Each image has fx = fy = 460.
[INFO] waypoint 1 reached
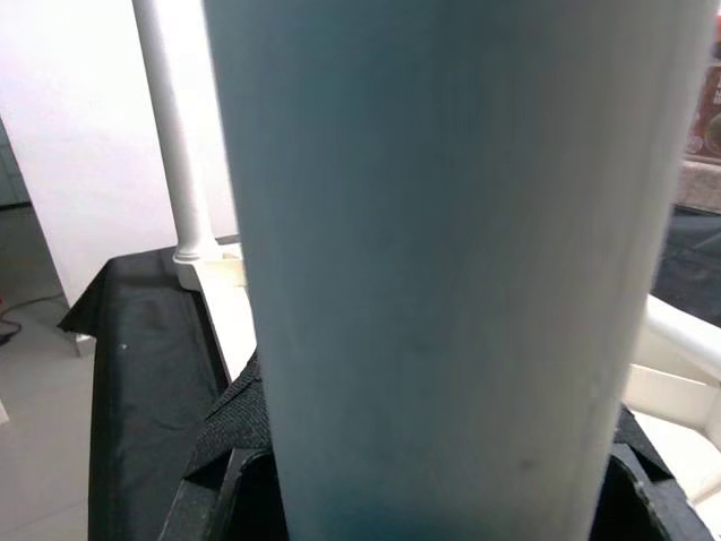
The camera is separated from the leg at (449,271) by 0.05 metres.
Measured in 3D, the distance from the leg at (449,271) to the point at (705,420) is 0.30 metres.
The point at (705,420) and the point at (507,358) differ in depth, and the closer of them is the point at (507,358).
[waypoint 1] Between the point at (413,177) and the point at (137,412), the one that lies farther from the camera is the point at (137,412).
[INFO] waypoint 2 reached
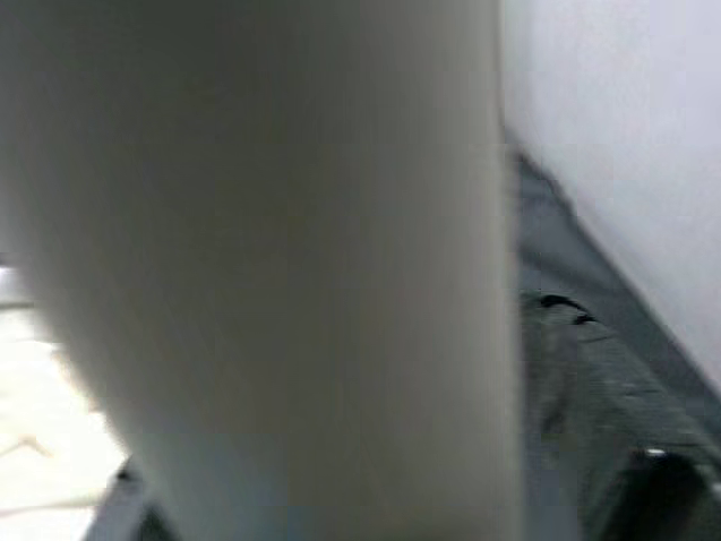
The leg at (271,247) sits 0.05 metres from the camera.
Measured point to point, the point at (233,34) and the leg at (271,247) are 0.02 metres apart.
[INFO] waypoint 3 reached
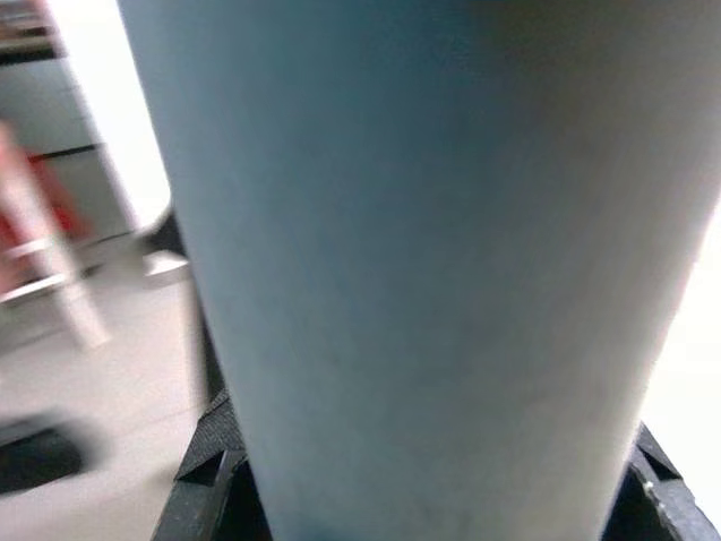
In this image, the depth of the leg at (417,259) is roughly 0.04 metres.
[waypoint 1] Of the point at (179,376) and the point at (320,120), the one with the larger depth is the point at (179,376).
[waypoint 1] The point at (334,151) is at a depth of 0.05 metres.
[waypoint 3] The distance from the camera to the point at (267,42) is 0.04 metres.
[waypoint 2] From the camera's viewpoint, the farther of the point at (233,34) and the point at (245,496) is the point at (245,496).
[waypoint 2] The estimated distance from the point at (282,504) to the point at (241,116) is 0.05 metres.
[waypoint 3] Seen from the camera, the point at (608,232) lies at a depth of 0.04 metres.
